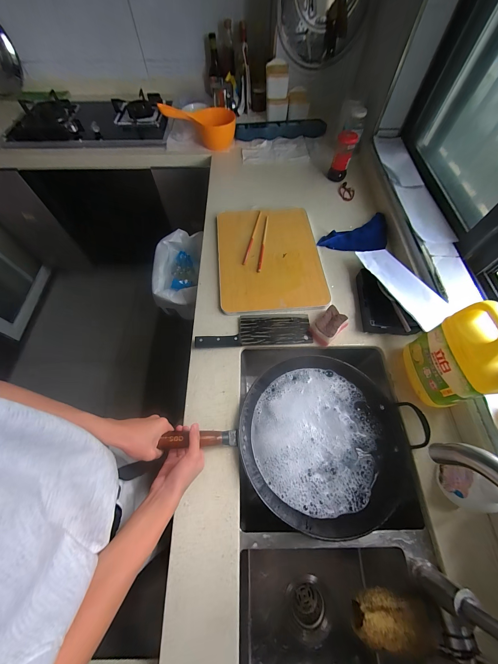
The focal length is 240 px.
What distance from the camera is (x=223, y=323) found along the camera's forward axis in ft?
2.077

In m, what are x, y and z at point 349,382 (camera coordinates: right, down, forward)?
(0.252, 0.127, 0.601)

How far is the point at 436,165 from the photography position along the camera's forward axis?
0.764m

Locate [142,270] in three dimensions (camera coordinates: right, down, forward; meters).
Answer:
(-0.749, -0.433, 1.697)

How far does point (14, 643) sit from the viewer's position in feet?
0.613

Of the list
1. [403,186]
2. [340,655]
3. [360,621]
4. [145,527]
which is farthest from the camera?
[403,186]

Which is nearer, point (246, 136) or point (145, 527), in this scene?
point (145, 527)

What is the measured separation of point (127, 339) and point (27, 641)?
6.450 ft

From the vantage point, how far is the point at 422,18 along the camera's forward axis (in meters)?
0.684

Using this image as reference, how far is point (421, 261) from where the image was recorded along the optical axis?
2.369 feet

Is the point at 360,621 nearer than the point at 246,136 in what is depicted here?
Yes

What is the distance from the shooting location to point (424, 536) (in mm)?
445

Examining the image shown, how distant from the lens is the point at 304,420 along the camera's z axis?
1.844ft

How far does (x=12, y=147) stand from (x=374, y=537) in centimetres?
182.1

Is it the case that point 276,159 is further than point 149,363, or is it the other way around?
point 149,363

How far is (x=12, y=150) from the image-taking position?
103.6 centimetres

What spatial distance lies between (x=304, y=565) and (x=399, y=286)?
75.2 centimetres

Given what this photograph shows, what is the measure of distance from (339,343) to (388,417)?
0.198 metres

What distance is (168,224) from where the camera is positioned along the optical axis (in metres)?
1.389

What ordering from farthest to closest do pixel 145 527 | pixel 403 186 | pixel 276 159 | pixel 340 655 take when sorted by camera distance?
pixel 276 159 → pixel 403 186 → pixel 340 655 → pixel 145 527

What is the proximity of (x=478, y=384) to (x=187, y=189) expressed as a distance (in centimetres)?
128.1

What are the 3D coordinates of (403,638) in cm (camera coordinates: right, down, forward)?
(23.3, 46.3, 36.3)

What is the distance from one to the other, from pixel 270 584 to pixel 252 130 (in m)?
1.577
